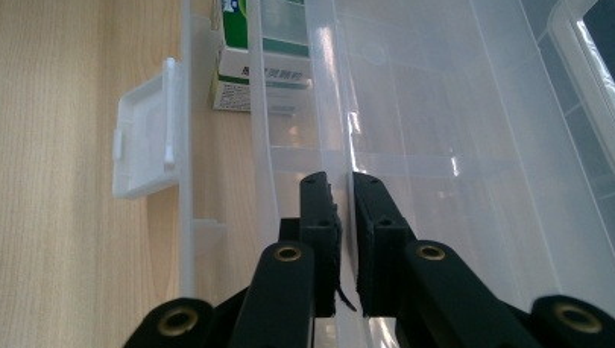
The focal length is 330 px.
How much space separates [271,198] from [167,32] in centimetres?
23.4

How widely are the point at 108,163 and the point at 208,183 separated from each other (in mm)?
72

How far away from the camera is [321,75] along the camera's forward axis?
0.504 ft

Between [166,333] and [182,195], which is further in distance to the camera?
[182,195]

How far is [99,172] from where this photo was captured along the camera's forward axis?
23.8 centimetres

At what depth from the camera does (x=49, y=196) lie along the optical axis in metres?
0.220

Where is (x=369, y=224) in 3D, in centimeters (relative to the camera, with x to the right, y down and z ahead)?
(1.5, 1.2, 8.0)

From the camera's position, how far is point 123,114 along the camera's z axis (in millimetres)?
207

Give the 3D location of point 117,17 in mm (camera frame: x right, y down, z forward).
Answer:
(-165, -136, 287)

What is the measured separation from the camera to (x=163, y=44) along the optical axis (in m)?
0.294

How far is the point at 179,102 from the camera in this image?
176 millimetres

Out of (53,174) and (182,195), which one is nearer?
(182,195)

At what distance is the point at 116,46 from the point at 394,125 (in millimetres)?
239

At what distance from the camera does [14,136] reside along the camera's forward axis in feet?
0.740

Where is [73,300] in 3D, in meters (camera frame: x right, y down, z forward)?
(-0.146, 0.079, 0.206)

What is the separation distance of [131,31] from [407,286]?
0.315m

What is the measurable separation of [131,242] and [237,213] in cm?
7.7

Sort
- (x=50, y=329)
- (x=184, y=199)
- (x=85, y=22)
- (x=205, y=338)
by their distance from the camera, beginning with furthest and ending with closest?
(x=85, y=22)
(x=50, y=329)
(x=184, y=199)
(x=205, y=338)

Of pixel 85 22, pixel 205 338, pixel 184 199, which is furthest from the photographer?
pixel 85 22

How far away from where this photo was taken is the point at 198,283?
23.6 centimetres

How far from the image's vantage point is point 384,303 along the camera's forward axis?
79mm

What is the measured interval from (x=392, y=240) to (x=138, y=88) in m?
0.192

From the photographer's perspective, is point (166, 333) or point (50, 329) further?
point (50, 329)
